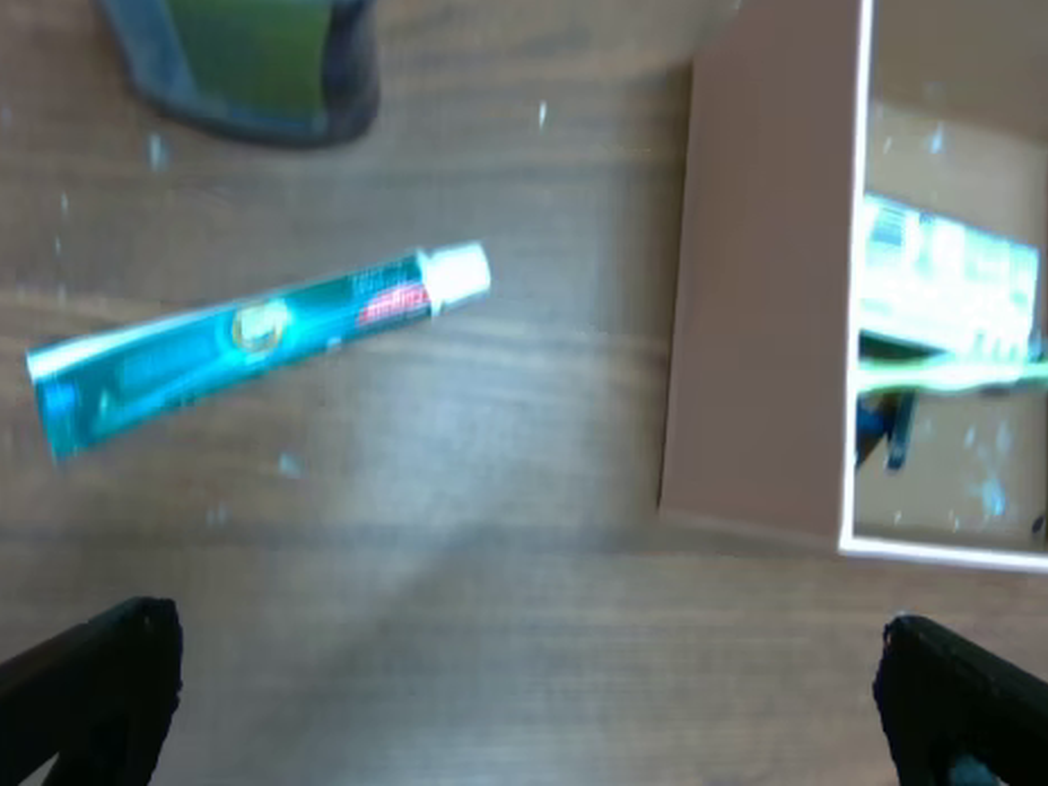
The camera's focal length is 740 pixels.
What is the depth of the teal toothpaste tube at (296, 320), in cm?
23.0
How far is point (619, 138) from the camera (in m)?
0.288
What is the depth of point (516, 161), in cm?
27.6
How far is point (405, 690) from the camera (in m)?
0.248
